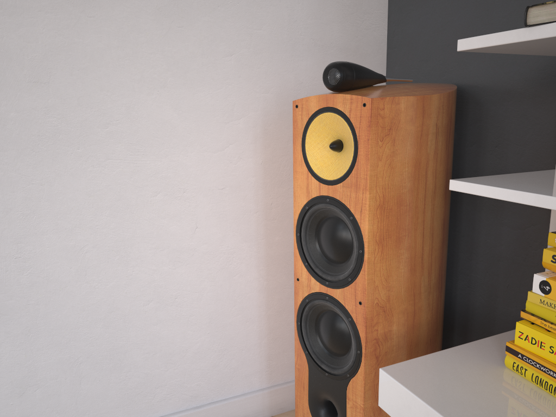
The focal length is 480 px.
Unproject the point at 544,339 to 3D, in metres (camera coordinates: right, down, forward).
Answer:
(0.46, 0.23, 0.83)

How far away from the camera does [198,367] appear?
145 centimetres

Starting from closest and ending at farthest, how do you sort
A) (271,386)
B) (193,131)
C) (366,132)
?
1. (366,132)
2. (193,131)
3. (271,386)

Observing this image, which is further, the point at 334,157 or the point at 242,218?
the point at 242,218

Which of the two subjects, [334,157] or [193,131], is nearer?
[334,157]

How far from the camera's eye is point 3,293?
1.19 metres

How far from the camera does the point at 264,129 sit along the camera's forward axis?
141 cm

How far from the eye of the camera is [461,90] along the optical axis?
127cm

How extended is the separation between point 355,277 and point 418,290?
18cm

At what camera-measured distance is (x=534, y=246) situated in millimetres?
1123

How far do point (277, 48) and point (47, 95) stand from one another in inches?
24.6

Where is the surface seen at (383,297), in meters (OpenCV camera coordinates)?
(0.23, 0.20, 1.07)

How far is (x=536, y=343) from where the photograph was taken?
848mm

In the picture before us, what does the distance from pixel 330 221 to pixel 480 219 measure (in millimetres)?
427

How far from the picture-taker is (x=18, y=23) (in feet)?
3.62

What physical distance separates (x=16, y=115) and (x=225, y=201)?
1.86ft

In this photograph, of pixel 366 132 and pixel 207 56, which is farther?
pixel 207 56

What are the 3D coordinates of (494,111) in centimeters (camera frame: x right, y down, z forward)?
(53, -24, 118)

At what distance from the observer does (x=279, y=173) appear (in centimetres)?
145

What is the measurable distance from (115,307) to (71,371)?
0.20 m

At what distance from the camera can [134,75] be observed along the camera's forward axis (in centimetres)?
123

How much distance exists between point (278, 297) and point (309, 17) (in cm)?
86

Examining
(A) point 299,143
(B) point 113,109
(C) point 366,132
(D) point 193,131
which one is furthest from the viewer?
(D) point 193,131
